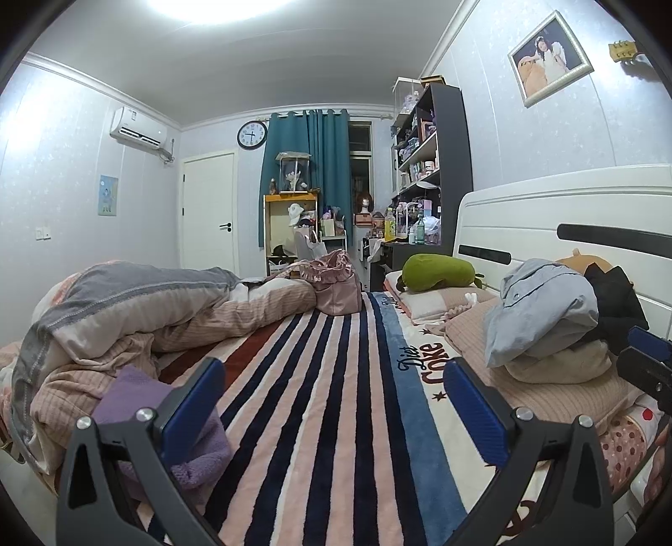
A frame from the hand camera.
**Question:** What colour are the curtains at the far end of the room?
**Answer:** Teal

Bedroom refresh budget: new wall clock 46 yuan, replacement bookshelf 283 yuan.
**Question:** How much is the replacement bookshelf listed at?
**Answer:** The replacement bookshelf is listed at 283 yuan.

**Question:** closer one? pixel (522,356) / the striped blanket near (327,377)
**Answer:** Pixel (522,356) is closer.

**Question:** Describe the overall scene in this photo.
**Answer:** This is a lived-in bedroom seen from over a large bed, with bunched-up bedding on the left and pillows and clothes piled by the headboard on the right. At the far end are a closed door, curtains, a wall clock and a tall, full shelf unit. An air conditioner is mounted on the left wall and a framed picture hangs on the right wall.

**Question:** Range to the rumpled duvet near (126,311)? A rough figure will do.
**Answer:** The rumpled duvet near (126,311) sits about 42 cm away.

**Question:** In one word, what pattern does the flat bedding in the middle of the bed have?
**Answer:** Stripes

